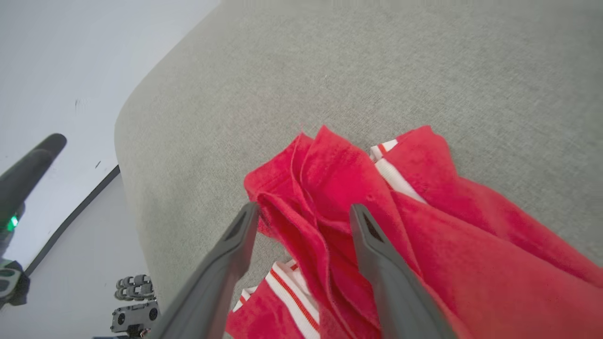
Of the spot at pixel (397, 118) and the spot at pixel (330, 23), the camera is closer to the spot at pixel (397, 118).
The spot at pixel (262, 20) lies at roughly 14 inches from the camera.
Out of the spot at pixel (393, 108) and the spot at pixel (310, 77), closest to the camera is the spot at pixel (393, 108).
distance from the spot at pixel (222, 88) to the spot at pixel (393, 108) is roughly 9 inches
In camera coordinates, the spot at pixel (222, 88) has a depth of 12 inches.
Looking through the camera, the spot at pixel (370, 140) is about 7 inches away.
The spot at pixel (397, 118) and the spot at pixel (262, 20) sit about 11 inches from each other.
